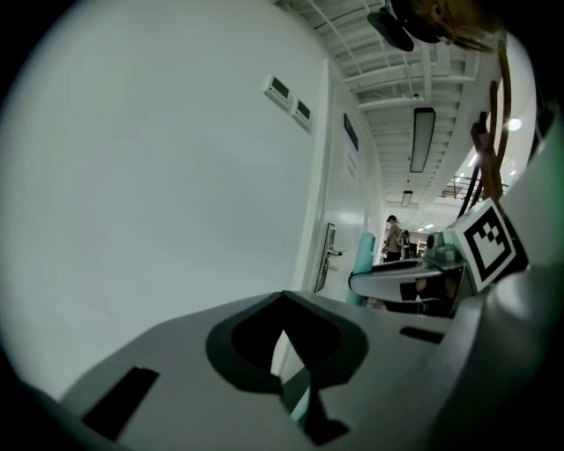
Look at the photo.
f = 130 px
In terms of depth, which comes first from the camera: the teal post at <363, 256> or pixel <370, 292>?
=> pixel <370, 292>
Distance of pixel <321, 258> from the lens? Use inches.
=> 22.7 inches
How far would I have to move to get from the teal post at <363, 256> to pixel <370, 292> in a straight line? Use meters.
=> 0.043 meters
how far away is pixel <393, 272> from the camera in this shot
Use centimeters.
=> 11.7 centimeters
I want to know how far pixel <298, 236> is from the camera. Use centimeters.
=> 43.9 centimeters
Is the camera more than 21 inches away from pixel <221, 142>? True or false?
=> false
